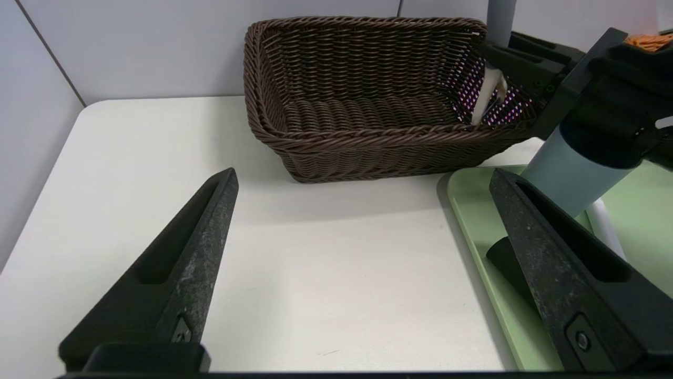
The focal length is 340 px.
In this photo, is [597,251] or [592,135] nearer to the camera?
[597,251]

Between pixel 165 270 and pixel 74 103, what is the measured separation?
467 mm

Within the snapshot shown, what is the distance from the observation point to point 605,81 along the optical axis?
0.25 metres

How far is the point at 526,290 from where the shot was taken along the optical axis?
0.30 m

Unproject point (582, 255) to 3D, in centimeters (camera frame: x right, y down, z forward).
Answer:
(6.1, 1.7, 8.2)

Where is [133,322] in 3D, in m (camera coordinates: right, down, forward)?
(-0.037, 0.025, 0.063)

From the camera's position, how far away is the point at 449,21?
411 mm

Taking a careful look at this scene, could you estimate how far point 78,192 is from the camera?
35.2 centimetres

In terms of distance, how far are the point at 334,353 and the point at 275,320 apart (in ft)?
0.18

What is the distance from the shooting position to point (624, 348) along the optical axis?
0.06m

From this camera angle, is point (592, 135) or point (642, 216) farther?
point (642, 216)

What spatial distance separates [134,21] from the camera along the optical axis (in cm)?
37.0

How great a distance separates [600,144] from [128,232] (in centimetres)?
42.8

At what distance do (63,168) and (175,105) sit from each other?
0.478 feet

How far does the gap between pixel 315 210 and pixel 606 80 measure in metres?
0.27

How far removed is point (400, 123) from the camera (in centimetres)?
43.2

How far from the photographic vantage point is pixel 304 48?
40.4 cm

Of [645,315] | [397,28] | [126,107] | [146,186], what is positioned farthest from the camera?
[126,107]

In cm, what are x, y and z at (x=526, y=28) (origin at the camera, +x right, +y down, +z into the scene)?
(25.4, -20.9, 44.3)

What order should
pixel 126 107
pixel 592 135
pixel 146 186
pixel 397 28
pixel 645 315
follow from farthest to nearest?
pixel 126 107 → pixel 397 28 → pixel 146 186 → pixel 592 135 → pixel 645 315

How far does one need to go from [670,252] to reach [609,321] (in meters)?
0.41

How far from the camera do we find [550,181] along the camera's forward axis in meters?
0.32
